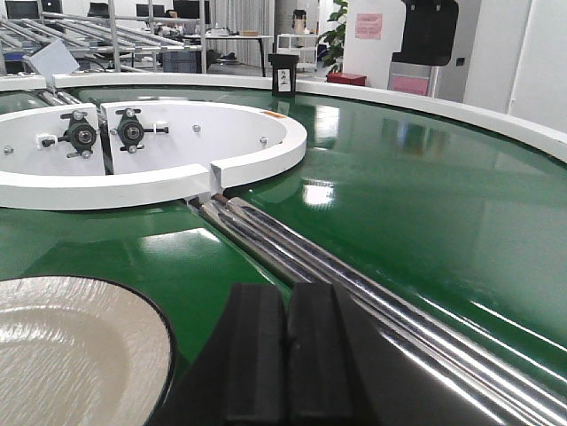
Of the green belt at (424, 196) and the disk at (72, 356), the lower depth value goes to the disk.
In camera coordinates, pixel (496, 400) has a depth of 322 millimeters.
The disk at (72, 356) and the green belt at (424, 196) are 532 millimeters apart.
